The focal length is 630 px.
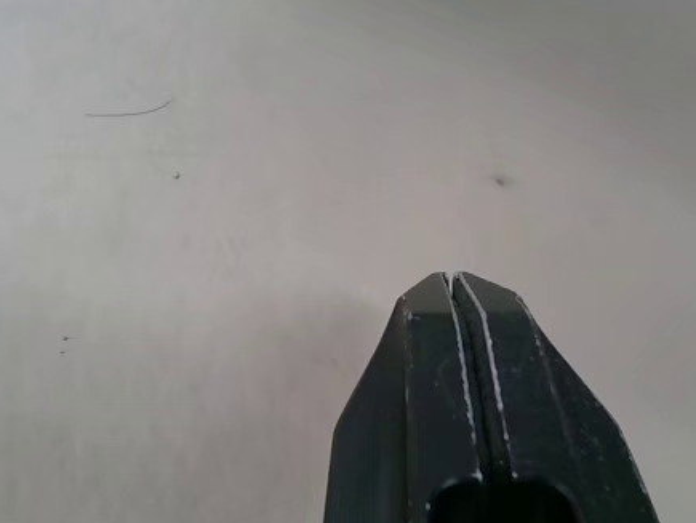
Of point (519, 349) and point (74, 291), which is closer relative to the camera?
point (519, 349)

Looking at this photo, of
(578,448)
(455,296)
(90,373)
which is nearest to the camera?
(578,448)

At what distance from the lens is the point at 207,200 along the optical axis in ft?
0.423

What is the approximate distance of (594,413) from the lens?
6.4 centimetres

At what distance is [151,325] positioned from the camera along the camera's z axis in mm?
115

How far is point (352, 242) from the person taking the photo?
0.131 meters

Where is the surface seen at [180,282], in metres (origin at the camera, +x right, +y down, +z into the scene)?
(-0.031, 0.004, 0.119)

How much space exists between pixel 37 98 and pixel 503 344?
11.4 centimetres

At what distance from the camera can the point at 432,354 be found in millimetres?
70

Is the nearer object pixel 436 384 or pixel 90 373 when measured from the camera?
pixel 436 384

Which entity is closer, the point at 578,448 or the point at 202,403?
the point at 578,448

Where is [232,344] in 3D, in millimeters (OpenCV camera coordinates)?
(-20, 15, 116)

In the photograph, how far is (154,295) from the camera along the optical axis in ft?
0.386

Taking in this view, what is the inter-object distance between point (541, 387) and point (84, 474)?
7.6cm

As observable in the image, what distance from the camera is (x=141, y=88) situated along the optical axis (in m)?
0.142

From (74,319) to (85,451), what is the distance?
2.3 cm

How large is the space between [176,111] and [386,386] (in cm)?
9.4

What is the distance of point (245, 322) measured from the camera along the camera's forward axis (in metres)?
0.118

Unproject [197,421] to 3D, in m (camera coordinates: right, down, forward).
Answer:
(-0.025, 0.027, 0.108)

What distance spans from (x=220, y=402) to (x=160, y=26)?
0.304 ft

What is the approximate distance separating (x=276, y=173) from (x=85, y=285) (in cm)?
4.3

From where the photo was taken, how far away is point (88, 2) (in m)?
0.152

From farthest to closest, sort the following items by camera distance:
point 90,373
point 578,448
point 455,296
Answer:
point 90,373
point 455,296
point 578,448
